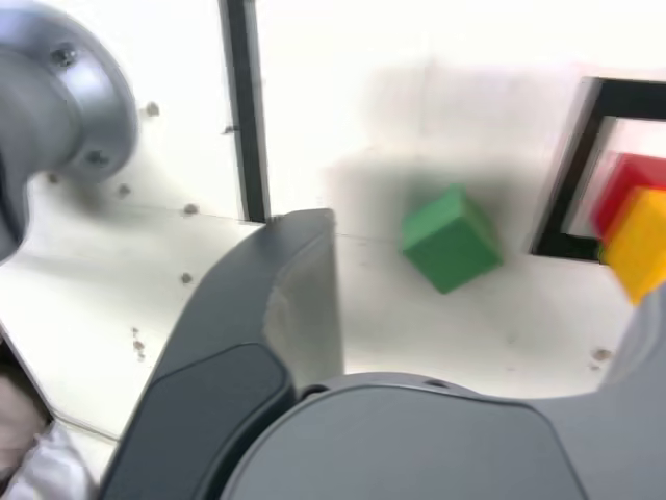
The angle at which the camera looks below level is 54°.
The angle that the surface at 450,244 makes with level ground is 1°.
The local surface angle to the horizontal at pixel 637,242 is 87°.
